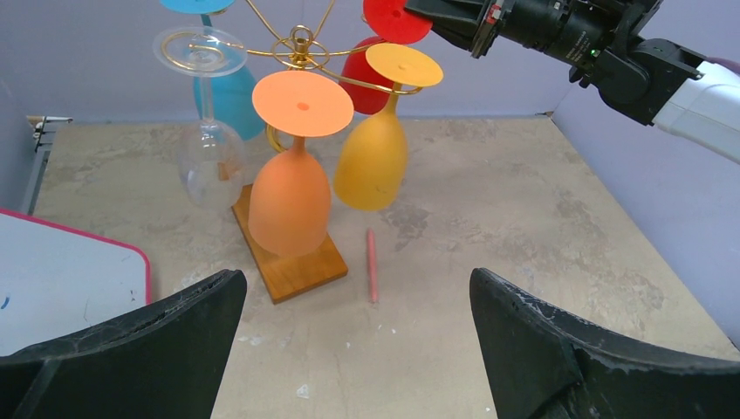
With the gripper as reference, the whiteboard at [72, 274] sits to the left.
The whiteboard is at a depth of 40.7cm.
